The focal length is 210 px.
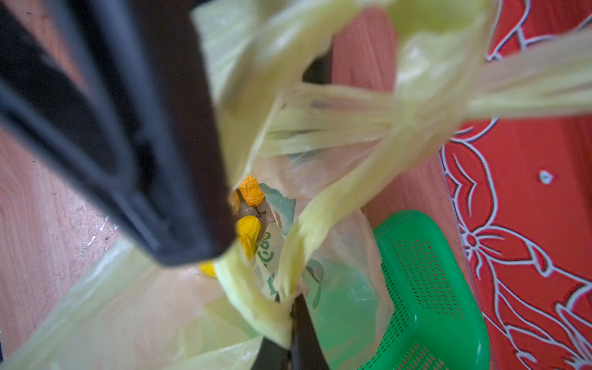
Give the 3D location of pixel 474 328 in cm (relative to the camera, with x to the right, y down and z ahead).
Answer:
(28.6, 21.3, 31.9)

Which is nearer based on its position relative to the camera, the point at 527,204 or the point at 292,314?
the point at 292,314

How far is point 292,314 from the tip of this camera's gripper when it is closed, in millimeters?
20

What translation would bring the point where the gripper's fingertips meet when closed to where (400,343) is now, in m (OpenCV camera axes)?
(0.194, 0.216, 0.268)

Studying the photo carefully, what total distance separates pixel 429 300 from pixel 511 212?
0.759 feet

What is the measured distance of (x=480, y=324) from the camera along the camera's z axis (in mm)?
319

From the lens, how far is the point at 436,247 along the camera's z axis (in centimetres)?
31.1

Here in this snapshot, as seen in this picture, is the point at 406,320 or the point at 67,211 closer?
the point at 67,211

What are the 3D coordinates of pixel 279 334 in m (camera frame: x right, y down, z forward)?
(-0.003, 0.046, 0.067)

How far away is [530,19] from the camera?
0.31 m

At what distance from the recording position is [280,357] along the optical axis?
2.35 inches

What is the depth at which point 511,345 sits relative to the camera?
0.44 metres

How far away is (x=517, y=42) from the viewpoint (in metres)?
0.33

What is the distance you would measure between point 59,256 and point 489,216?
71.3 cm

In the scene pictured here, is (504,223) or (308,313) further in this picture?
(504,223)

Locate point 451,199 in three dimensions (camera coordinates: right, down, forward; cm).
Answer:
(35.0, 3.8, 44.8)

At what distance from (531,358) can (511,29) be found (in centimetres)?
58.3

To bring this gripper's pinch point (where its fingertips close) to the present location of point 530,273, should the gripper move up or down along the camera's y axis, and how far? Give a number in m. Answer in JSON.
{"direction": "down", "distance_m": 0.114}

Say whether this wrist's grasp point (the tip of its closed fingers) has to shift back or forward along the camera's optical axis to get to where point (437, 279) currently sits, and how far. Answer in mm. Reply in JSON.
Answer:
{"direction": "forward", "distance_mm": 239}

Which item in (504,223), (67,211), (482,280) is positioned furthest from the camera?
(482,280)

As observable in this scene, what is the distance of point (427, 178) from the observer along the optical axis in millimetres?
430

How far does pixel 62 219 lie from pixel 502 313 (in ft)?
2.59

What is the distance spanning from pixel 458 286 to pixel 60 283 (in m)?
0.54

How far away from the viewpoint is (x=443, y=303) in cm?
34.7

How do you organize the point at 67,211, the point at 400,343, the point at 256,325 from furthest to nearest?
the point at 400,343, the point at 67,211, the point at 256,325

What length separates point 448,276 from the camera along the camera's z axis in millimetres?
320

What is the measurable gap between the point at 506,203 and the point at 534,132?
129 mm
